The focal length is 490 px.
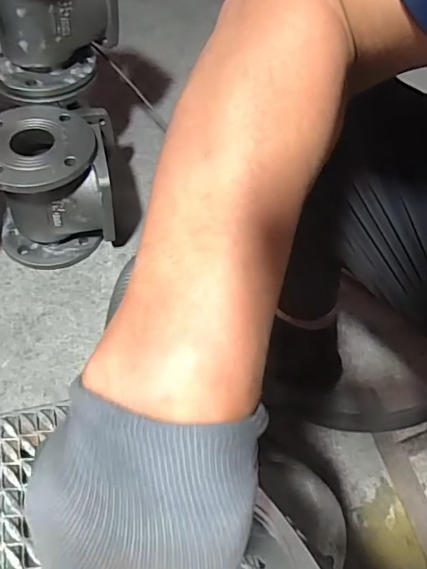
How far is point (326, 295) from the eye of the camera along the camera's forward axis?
587 mm

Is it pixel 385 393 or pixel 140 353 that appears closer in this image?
pixel 140 353

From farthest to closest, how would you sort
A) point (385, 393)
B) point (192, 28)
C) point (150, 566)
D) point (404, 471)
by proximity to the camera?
point (192, 28) → point (385, 393) → point (404, 471) → point (150, 566)

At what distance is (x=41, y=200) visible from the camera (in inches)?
26.63

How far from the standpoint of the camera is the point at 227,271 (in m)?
0.184

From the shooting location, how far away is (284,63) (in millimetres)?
207

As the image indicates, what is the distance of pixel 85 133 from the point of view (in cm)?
71.3

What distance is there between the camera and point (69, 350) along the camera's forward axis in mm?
721

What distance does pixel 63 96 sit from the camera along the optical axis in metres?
0.724

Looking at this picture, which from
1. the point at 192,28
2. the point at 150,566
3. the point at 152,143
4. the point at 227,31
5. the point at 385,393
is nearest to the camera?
the point at 150,566

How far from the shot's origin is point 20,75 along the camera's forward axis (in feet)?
2.340

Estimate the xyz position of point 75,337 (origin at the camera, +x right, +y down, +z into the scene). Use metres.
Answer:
(-0.209, 0.079, 0.733)

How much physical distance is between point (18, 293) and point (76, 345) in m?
0.132

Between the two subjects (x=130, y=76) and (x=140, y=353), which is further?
(x=130, y=76)

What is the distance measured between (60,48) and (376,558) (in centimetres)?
79.9

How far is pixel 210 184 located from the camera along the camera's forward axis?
7.84 inches

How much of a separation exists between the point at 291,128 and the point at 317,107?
16mm

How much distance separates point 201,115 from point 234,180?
0.040 meters

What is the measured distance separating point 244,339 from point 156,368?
0.109 feet

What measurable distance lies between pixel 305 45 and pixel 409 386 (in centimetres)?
63.6

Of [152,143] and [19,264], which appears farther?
[152,143]

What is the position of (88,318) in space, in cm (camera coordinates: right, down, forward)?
(-19.4, 5.2, 75.1)

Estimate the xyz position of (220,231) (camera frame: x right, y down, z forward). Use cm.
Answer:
(0.2, -2.1, 19.1)
